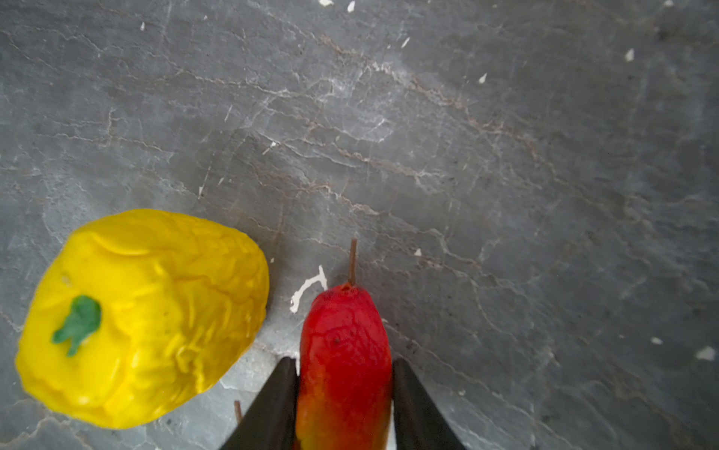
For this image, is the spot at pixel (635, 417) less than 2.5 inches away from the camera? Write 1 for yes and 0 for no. 0
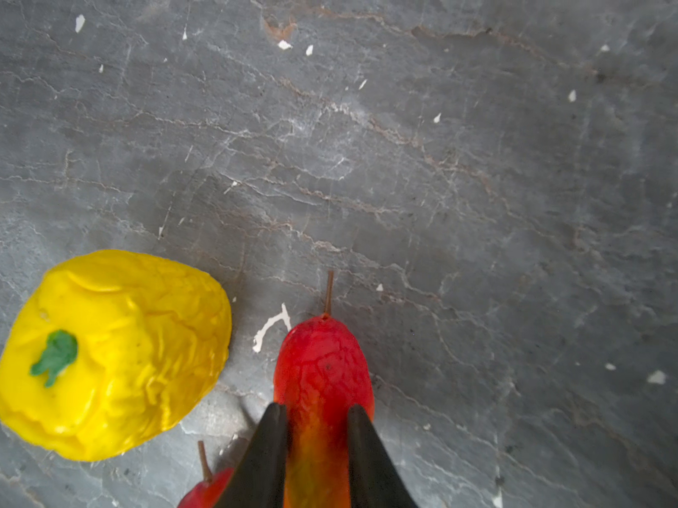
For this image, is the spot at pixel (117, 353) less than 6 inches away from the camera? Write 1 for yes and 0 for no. 1
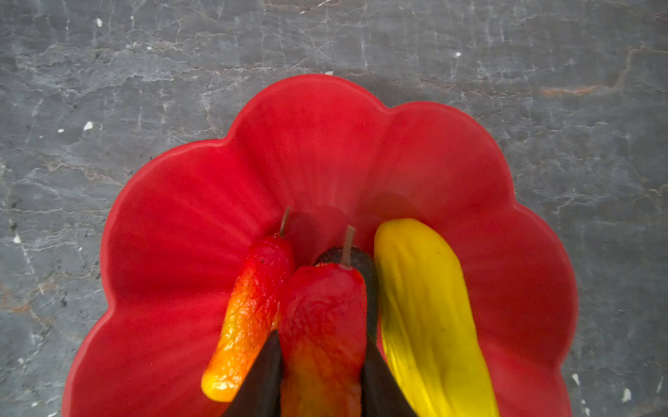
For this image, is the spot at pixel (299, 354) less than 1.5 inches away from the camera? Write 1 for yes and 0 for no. 0
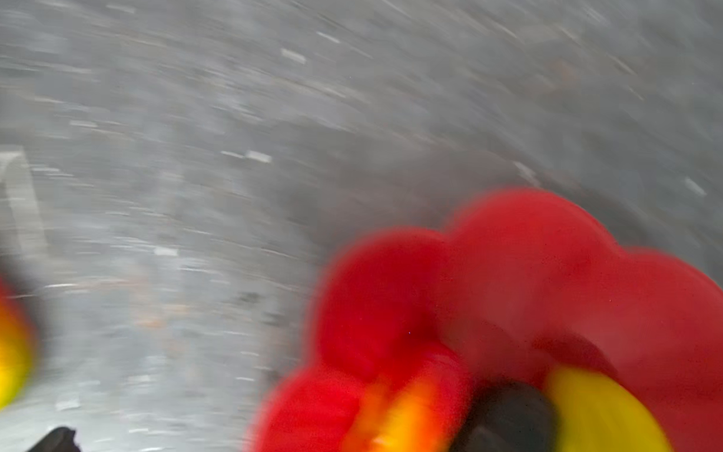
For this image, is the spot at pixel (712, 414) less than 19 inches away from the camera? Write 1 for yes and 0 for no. 1
